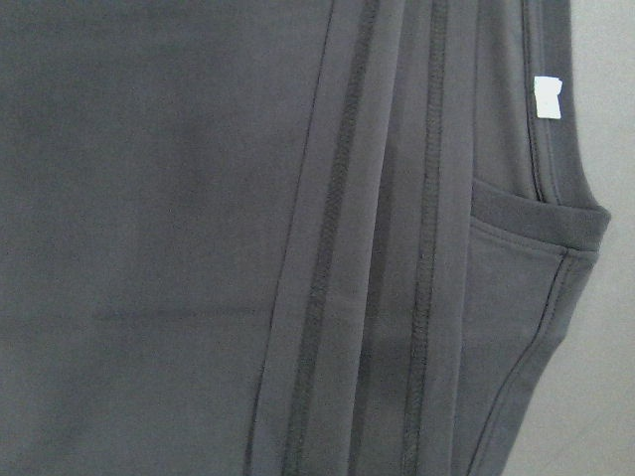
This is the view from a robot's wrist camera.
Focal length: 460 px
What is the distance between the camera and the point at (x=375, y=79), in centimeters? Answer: 20.4 centimeters
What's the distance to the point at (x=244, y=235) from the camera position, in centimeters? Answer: 19.8 centimeters
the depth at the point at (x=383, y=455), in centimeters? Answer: 19.8 centimeters
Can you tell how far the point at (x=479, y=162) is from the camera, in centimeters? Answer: 20.6 centimeters
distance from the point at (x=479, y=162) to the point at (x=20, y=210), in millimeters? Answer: 199 millimeters
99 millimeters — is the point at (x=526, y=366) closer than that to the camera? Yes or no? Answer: no
